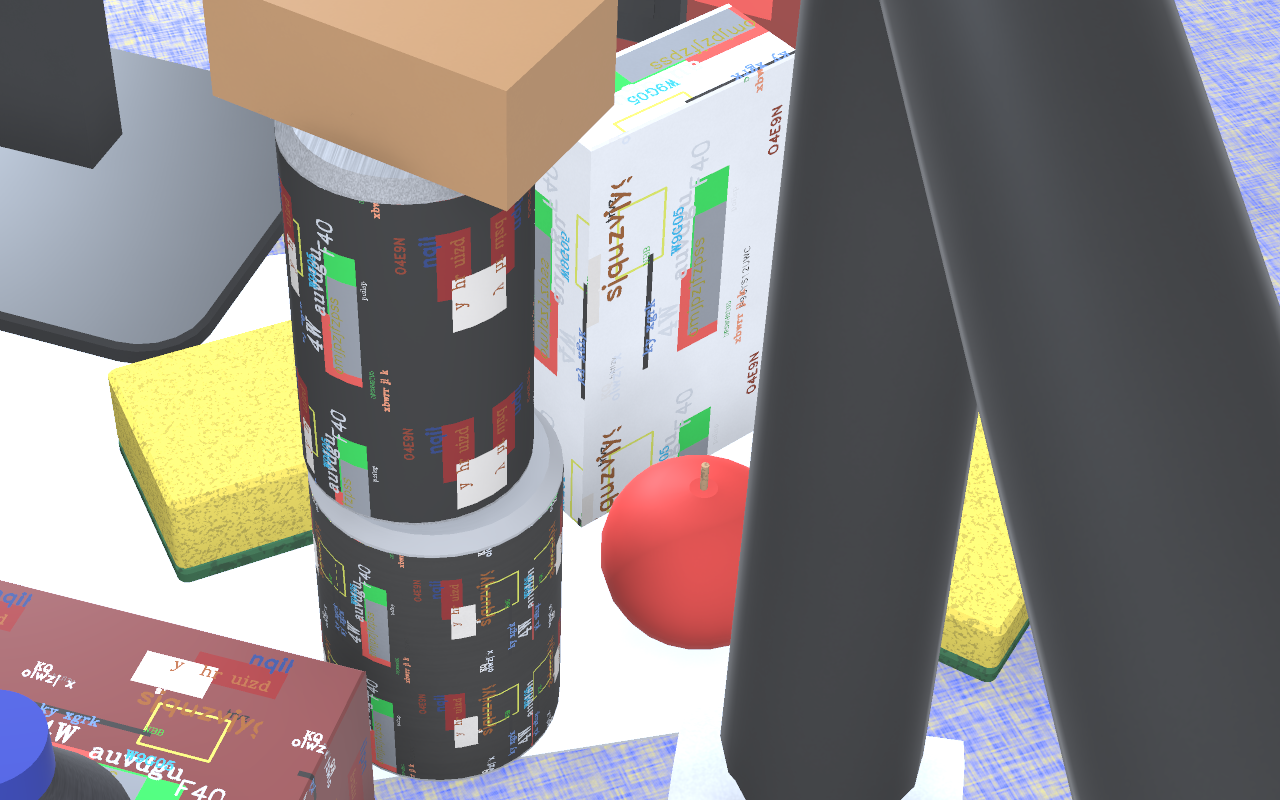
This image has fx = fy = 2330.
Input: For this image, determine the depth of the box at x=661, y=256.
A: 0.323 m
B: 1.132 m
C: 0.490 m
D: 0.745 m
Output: D: 0.745 m
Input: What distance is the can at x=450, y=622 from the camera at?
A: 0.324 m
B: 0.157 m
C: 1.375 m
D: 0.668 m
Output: D: 0.668 m
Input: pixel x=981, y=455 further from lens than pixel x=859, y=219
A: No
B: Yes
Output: B: Yes
